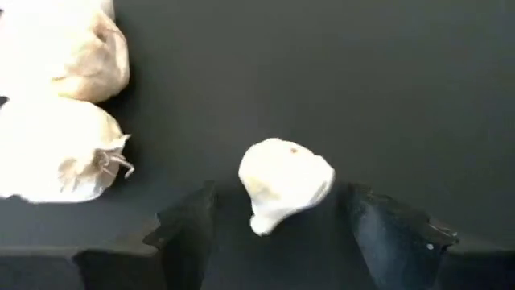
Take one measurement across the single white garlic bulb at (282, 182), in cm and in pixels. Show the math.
True size ≈ 3.0 cm
Endpoints: (258, 142), (300, 211)
Size in pixels = √((300 - 258)² + (211 - 142)²) = 81 px
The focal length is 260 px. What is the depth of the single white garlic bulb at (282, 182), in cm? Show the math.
Depth = focal length · true size / size in pixels = 260 · 3.0 / 81 = 9.6 cm
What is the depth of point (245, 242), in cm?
11.1
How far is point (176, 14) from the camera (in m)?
0.137
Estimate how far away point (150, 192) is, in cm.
11.5
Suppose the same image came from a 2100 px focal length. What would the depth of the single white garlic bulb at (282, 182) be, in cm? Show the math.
Depth = focal length · true size / size in pixels = 2100 · 3.0 / 81 = 77.8 cm
